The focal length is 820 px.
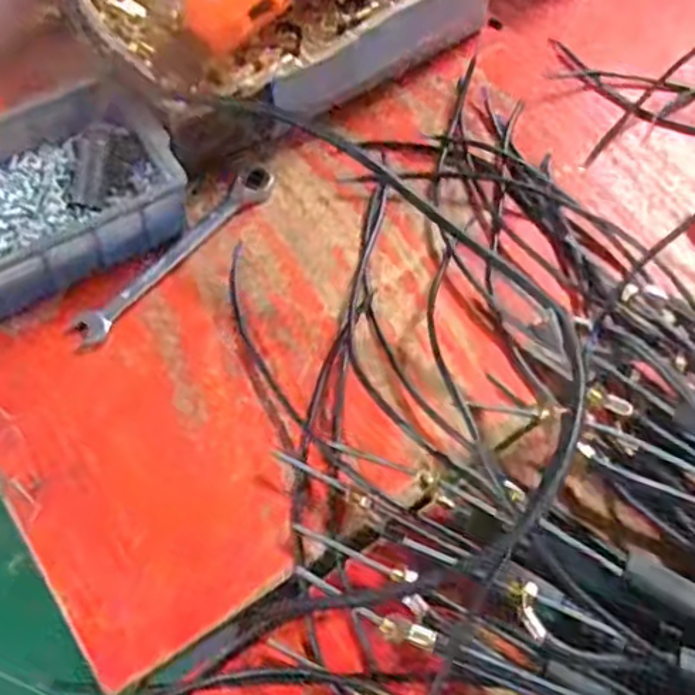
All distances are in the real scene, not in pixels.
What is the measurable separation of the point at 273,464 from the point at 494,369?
0.133 meters

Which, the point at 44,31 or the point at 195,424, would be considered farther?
the point at 44,31

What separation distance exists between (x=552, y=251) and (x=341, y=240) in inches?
4.93

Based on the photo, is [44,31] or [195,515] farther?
[44,31]

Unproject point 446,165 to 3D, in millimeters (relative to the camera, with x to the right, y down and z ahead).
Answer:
(62, -114, 514)

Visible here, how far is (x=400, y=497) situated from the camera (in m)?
0.424

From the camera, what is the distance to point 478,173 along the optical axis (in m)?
0.512

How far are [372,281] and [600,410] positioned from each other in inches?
5.79

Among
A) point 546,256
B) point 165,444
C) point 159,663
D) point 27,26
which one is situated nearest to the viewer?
point 159,663

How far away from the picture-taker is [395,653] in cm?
39.0

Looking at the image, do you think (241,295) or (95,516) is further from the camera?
(241,295)

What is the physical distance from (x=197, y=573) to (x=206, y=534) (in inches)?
0.77

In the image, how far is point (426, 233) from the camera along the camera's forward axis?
0.498m

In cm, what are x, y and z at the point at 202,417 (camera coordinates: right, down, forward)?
(-7.7, 3.7, 44.0)

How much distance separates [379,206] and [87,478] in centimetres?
22.9

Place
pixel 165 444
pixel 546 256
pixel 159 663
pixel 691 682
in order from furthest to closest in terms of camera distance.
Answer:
pixel 546 256
pixel 165 444
pixel 159 663
pixel 691 682

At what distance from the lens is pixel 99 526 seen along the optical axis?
16.34 inches

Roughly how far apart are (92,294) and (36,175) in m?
0.082

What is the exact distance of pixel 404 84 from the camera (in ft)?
1.821

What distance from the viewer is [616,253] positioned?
47.7 centimetres

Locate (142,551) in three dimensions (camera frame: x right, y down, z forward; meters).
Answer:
(-0.102, 0.101, 0.411)

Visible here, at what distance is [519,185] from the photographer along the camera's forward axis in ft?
1.663

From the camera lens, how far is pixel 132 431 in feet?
1.428
